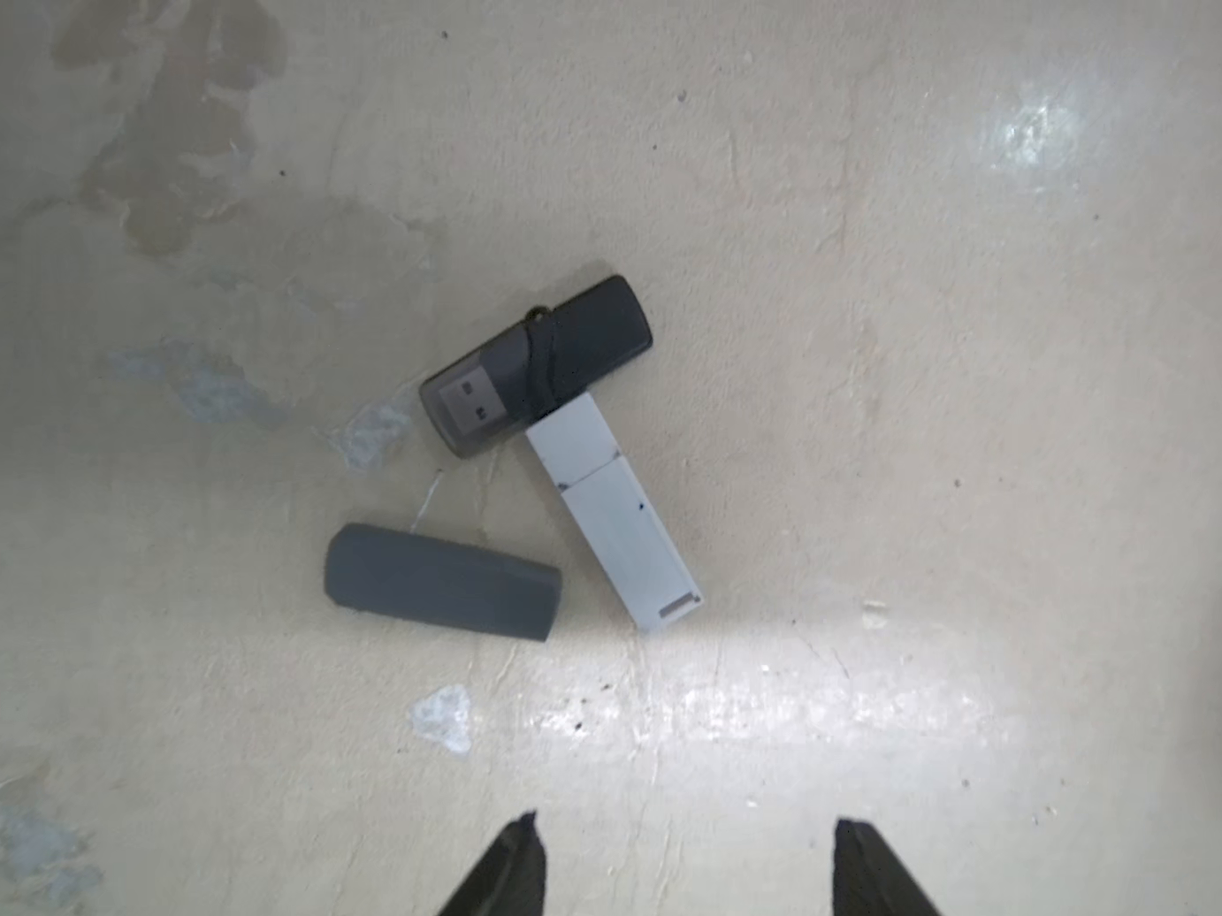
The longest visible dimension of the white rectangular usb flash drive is six centimetres.
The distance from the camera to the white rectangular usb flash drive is fourteen centimetres.
